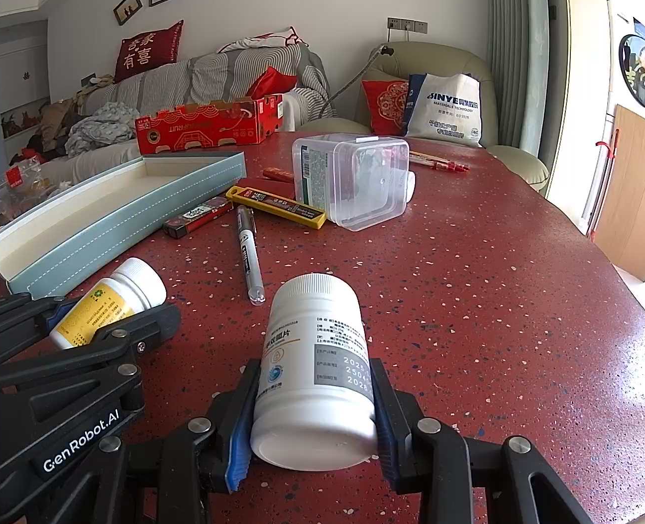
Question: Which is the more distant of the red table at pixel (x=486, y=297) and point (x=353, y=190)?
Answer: Point (x=353, y=190).

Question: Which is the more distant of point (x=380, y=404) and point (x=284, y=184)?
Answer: Point (x=284, y=184).

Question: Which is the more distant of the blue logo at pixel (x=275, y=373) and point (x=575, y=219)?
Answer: Point (x=575, y=219).

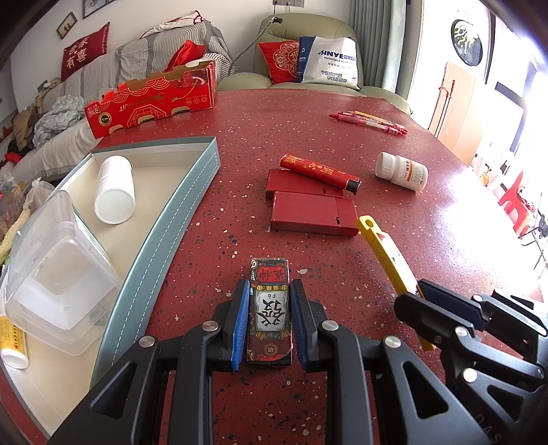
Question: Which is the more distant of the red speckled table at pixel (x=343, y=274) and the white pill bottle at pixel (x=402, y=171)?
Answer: The white pill bottle.

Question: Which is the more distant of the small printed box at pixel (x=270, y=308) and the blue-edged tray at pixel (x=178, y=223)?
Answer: The blue-edged tray.

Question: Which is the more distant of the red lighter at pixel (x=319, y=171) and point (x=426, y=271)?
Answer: The red lighter at pixel (x=319, y=171).

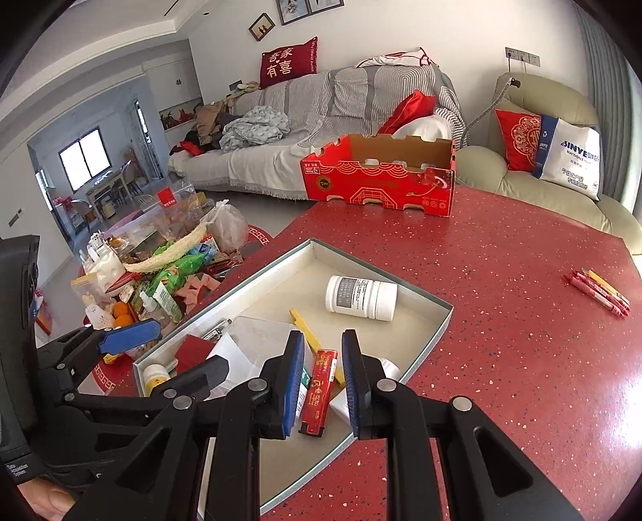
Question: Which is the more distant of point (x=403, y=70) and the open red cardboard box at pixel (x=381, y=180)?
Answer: Point (x=403, y=70).

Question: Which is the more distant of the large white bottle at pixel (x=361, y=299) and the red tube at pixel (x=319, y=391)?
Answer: The large white bottle.

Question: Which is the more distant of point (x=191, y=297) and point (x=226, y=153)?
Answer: Point (x=226, y=153).

